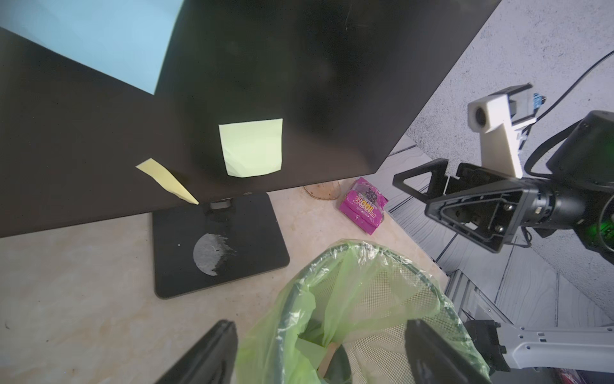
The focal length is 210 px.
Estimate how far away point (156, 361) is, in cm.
32.3
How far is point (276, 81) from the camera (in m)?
0.231
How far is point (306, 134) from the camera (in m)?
0.312
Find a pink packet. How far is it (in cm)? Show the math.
Position in the image: (363, 207)
Edges: (347, 190), (383, 220)
Size in pixels = sqrt((383 - 347)^2 + (220 - 190)^2) = 47 px
Physical size: about 13.6 cm
Distance from the camera = focal length * physical size / size in pixels = 210 * 13.6 / 47 = 60.8 cm
